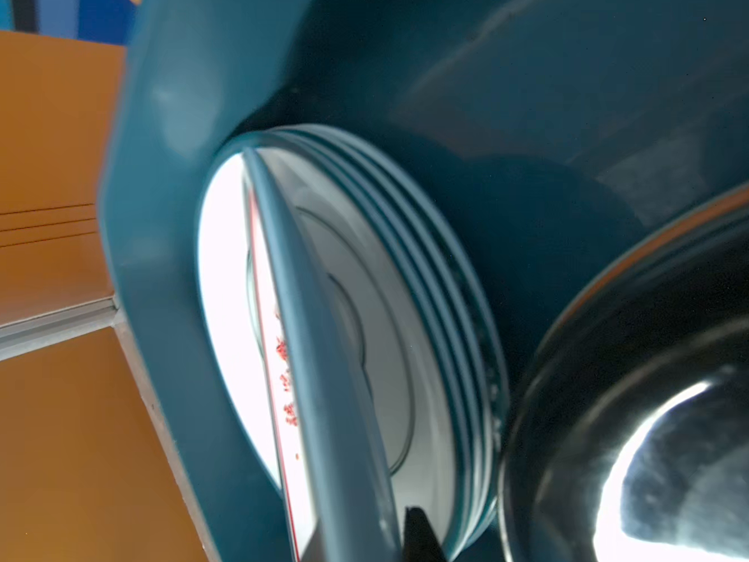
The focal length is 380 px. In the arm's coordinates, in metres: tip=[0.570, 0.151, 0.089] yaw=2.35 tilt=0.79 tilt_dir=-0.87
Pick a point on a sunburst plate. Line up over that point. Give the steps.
Sunburst plate: at (311, 347)
Going straight down, the gripper lands at: (432, 464)
Offset right in the picture ≈ -0.009 m
Offset up in the picture ≈ 0.047 m
Picture right, in the arm's axes = (cos(yaw), sin(yaw)) = (cos(2.35), sin(2.35)) = (-0.703, 0.711)
Picture up, in the arm's axes = (-sin(yaw), cos(yaw)) = (-0.711, -0.703)
Move = offset right · picture right + offset up · picture up = -0.009 · (-0.703, 0.711) + 0.047 · (-0.711, -0.703) = (-0.027, -0.039) m
Goal = tip + move = (0.570, 0.151) + (-0.027, -0.039) = (0.543, 0.112) m
Distance to move = √((-0.027)² + (-0.039)²) = 0.047 m
Lined up already (within 0.02 m)? 0.047 ≥ 0.02, so no
